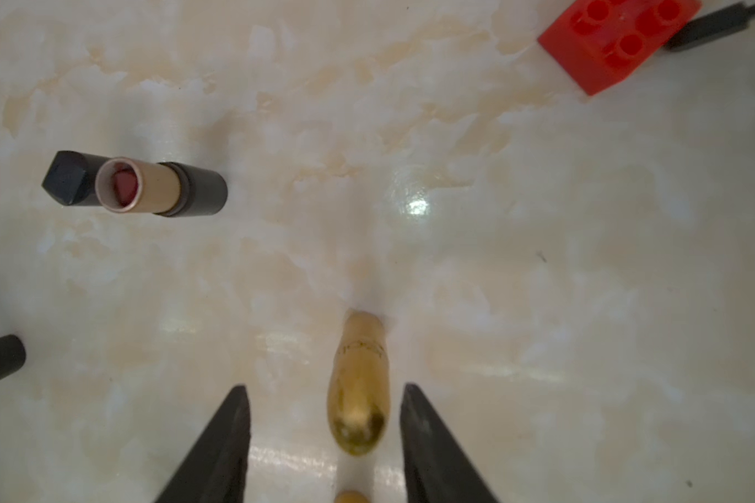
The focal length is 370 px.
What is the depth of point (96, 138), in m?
0.186
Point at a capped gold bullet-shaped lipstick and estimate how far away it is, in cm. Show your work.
Location: (359, 387)
Opposite edges: (329, 383), (389, 383)
Apparent span = 389 - 329 = 60 px
Actual span ~ 1.8 cm
Distance from the camera = focal length * actual span / apparent span = 370 * 1.8 / 60 = 11.1 cm
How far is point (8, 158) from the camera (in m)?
0.192
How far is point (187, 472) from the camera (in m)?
0.068
